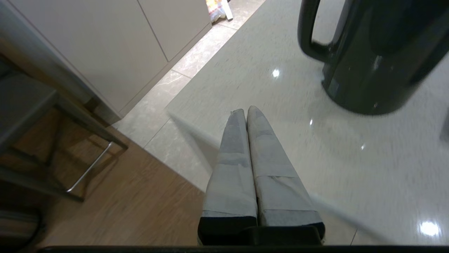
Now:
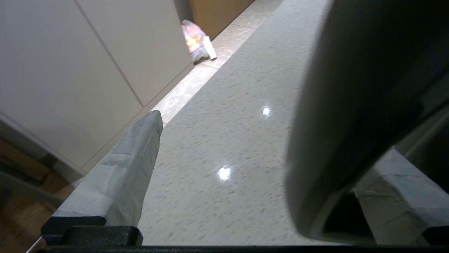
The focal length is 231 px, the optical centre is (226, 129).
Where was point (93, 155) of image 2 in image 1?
[128, 101]
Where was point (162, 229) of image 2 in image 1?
[230, 91]
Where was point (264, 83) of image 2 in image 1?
[285, 20]
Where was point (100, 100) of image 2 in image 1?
[134, 53]
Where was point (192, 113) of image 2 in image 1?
[240, 38]
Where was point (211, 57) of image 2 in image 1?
[228, 18]
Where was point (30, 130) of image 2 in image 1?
[83, 75]
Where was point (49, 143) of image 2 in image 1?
[96, 88]
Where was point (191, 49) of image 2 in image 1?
[210, 9]
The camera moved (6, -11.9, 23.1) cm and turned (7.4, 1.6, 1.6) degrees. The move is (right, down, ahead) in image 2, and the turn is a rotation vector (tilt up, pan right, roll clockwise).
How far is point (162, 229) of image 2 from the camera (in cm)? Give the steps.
Same point in image 1: (230, 91)
Lens distortion: small
Corrected for the turn = (230, 91) rotated by (-7.4, -1.6, -1.6) degrees = (223, 121)
Shift in y = 121 − 229 = -108 px
Pixels from centre = 121 − 129 = -8 px
Depth = (focal length × move down − pixels from centre × move ahead) ÷ shift = (231 × (-11.9) − (-8) × 23.1) ÷ (-108) = (-2748.9 − (-184.8)) ÷ (-108) = -2564.1 ÷ (-108) = 23.7 cm
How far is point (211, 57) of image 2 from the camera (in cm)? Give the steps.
Same point in image 1: (228, 18)
Lens distortion: small
Corrected for the turn = (228, 18) rotated by (-7.4, -1.6, -1.6) degrees = (219, 53)
Shift in x = 219 − 211 = 8 px, too small to triangulate
Depth by eye ≈ 194.0 cm
